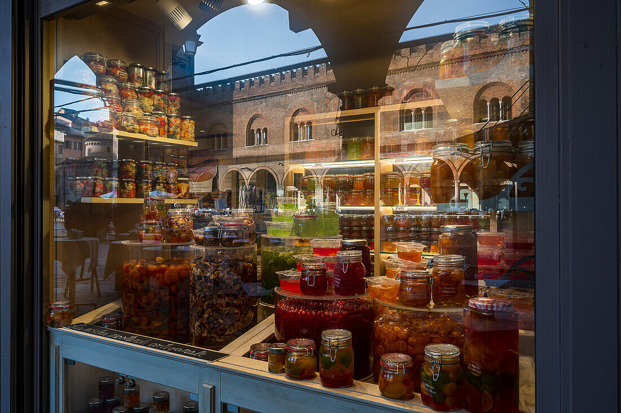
Need to know the nearer one: the display shelf near x=137, y=137 or the small jar near x=441, y=377. Answer in a sentence. Between the display shelf near x=137, y=137 and the small jar near x=441, y=377, the lens is nearest to the small jar.
What's the depth of the chalkboard sign in this frame in feet? Answer in a sentence. The photo places the chalkboard sign at a depth of 5.1 feet.
does the jar of preserved fruit near x=490, y=356 exceed 5 feet in distance from the camera
Write 1 for yes and 0 for no. 0
does the jar lid near x=490, y=303 exceed 2 feet in distance from the camera
Write 1 for yes and 0 for no. 1
Using depth, how far is the spot at x=78, y=353 from the display shelf near x=137, y=137 in feet? Answer in a sentence. The segment joining the spot at x=78, y=353 and the display shelf near x=137, y=137 has a length of 3.4 feet.
